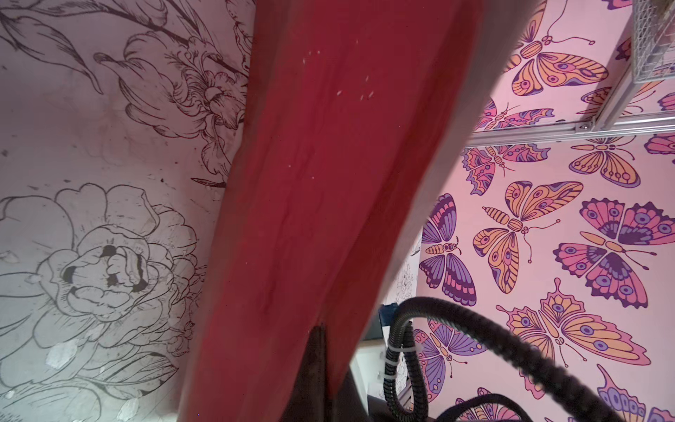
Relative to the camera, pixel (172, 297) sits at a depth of seventeen centimetres.
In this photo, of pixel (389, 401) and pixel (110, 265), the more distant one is pixel (389, 401).
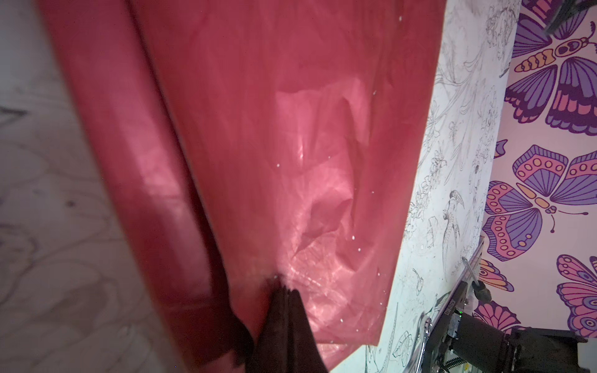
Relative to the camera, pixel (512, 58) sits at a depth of forty-six centimetres.
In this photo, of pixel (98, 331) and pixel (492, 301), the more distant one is pixel (492, 301).
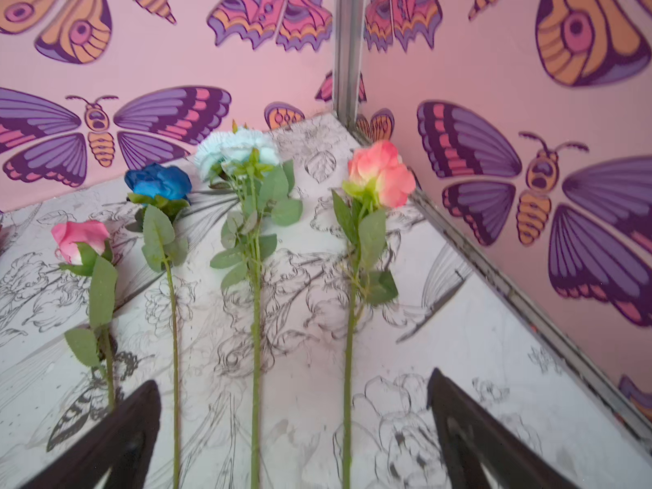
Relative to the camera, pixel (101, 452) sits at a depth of six centimetres.
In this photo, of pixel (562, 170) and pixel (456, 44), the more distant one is pixel (456, 44).
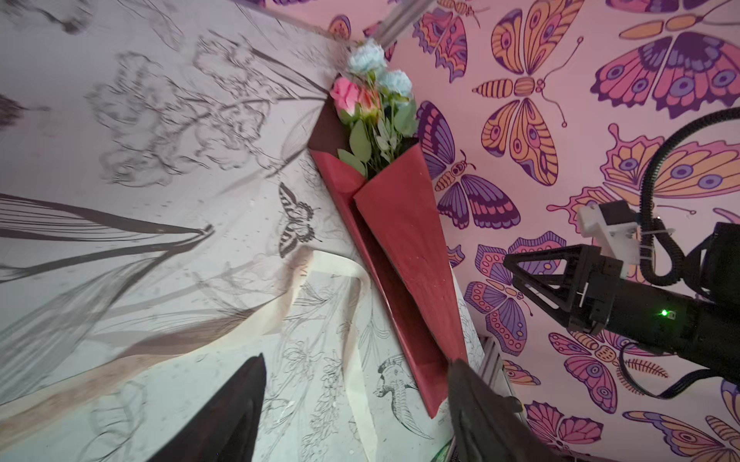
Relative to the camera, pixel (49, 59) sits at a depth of twenty-one centimetres.
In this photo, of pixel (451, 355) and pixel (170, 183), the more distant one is pixel (451, 355).
